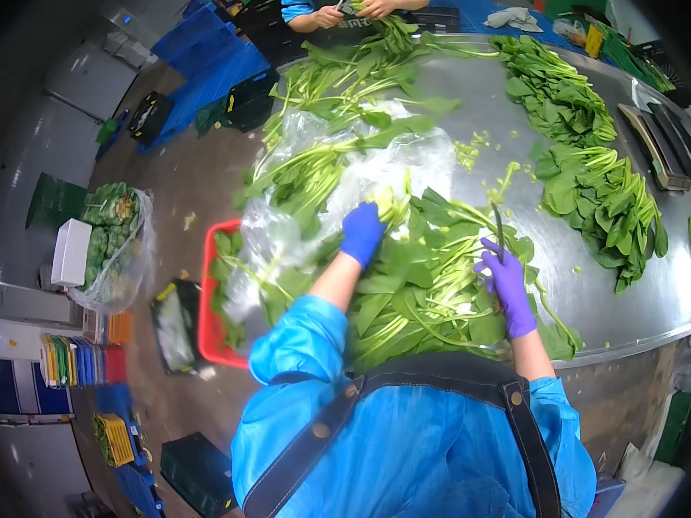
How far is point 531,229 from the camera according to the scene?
1.630 ft

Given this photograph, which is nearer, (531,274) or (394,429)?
(394,429)

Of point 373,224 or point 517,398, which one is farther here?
point 373,224

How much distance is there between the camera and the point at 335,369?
316mm

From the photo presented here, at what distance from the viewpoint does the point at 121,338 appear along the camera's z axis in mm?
1957

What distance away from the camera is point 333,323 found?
14.28 inches

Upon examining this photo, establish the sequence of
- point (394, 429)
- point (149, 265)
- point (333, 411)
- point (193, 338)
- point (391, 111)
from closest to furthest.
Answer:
point (394, 429), point (333, 411), point (391, 111), point (193, 338), point (149, 265)

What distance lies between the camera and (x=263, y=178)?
71.9 centimetres

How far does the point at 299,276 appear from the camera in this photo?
0.607 meters

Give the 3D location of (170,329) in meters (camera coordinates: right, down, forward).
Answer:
(-1.239, 0.487, 1.540)

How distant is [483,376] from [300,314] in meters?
0.247

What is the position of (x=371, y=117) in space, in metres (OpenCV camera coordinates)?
(0.076, -0.396, 0.668)

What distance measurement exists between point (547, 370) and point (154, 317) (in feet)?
7.469

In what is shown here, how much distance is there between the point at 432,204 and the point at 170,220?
220.8 centimetres

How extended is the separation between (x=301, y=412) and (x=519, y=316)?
0.347 metres

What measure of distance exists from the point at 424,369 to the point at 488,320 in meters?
0.254

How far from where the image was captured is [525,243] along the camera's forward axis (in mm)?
490

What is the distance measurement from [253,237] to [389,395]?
20.32 inches

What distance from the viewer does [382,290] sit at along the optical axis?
514mm

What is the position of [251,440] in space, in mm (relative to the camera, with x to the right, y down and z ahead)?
(-75, 146, 169)

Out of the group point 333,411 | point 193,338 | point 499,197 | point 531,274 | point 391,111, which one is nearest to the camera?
point 333,411

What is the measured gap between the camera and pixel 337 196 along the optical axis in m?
0.561

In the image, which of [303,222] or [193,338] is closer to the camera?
[303,222]
